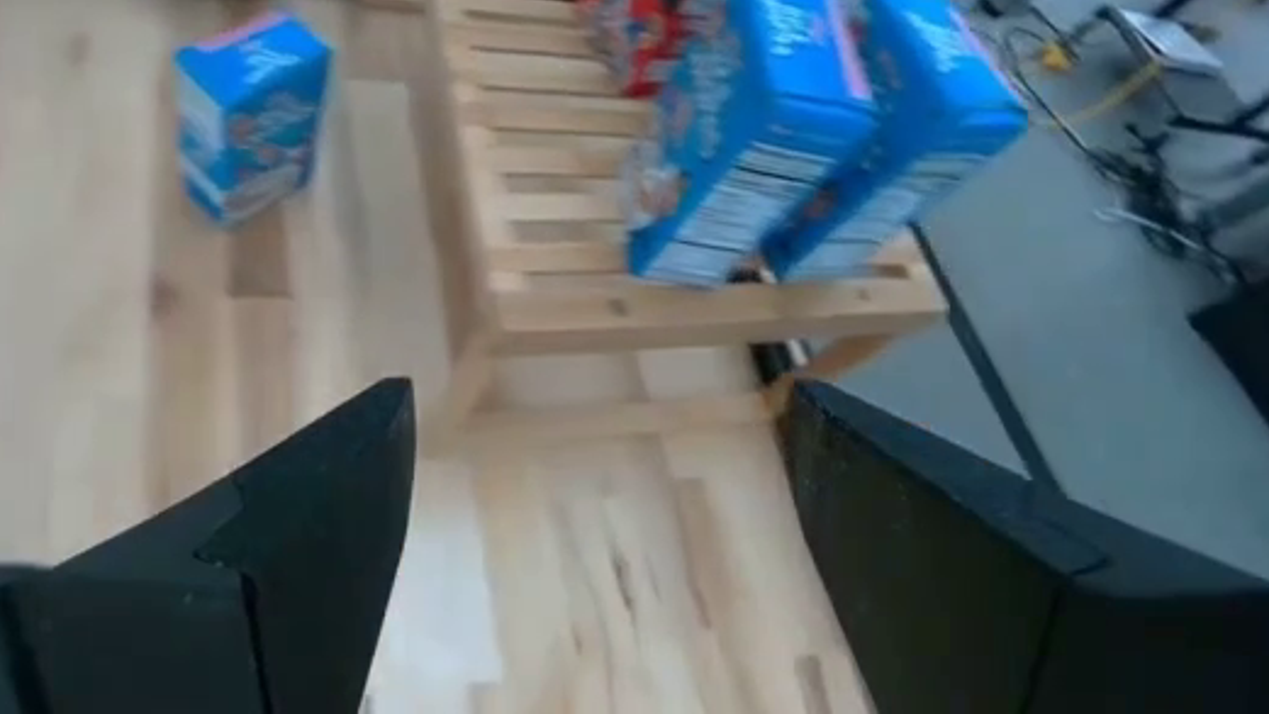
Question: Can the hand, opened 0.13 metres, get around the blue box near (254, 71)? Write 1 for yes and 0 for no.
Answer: 1

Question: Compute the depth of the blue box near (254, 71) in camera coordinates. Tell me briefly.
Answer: Approximately 0.420 metres.

